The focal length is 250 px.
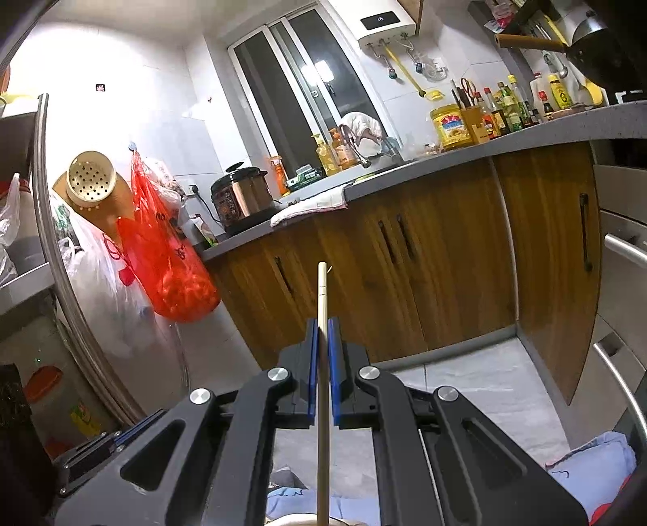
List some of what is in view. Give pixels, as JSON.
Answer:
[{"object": "single wooden chopstick", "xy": [322, 295]}]

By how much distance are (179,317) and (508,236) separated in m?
1.169

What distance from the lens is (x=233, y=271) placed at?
1.002 metres

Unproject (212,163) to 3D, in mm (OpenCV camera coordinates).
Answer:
(-624, -588, 1255)

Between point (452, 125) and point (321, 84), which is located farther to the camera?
point (321, 84)

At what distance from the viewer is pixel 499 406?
1.878ft

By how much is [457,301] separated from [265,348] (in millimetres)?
856

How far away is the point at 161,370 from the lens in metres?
0.673

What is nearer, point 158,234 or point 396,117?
point 158,234

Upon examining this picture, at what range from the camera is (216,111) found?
1208 mm

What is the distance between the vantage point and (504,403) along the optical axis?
0.571 m

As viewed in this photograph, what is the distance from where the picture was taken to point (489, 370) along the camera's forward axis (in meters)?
0.735

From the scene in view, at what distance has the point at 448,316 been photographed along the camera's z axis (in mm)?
830

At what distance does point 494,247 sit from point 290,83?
151.3cm

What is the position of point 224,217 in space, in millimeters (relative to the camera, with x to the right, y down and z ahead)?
(-419, -211, 1018)

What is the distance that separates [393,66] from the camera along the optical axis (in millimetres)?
990

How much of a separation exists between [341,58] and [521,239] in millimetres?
1492

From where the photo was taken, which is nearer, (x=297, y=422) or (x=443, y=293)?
(x=297, y=422)
